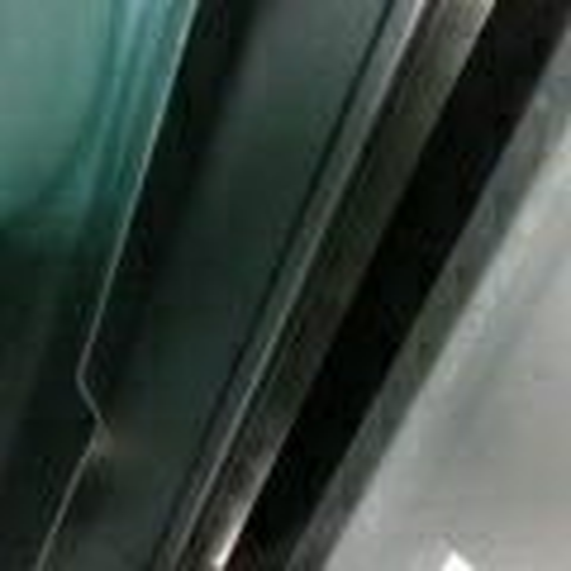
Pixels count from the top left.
Tell me the distance from the camera to the surface at (416, 544).
Answer: 22 centimetres
what is distance of the surface at (430, 226) to the camera
Answer: 18 centimetres
The surface at (216, 149) is how far from the surface at (78, 530)?
Answer: 13 centimetres
The surface at (173, 254) is how far from the camera?
Answer: 21 centimetres
